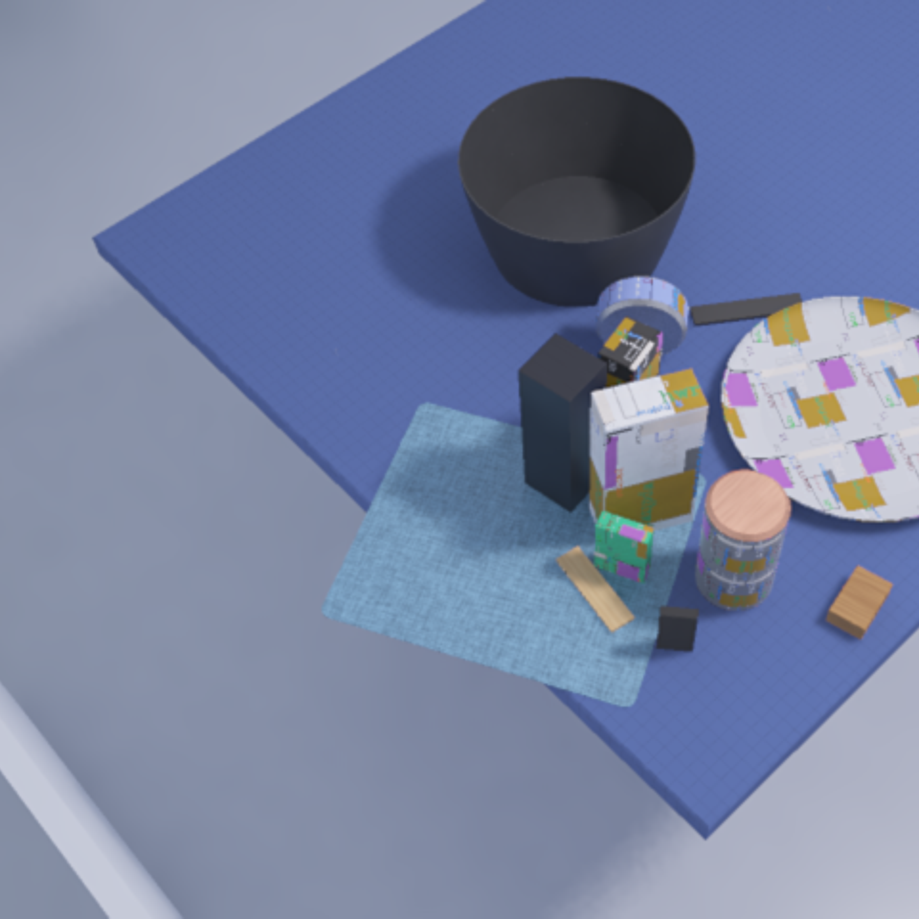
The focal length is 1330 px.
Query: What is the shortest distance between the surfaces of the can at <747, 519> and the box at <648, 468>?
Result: 3.3 cm
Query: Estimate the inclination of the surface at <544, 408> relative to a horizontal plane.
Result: 90°
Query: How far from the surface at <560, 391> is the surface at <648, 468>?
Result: 9.9 cm
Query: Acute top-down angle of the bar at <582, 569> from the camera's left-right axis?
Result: 59°
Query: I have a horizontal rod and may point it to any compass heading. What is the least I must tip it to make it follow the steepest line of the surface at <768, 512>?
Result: 0°
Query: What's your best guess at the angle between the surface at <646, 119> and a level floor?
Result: 80°
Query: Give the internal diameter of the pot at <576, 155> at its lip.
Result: 22.4 cm
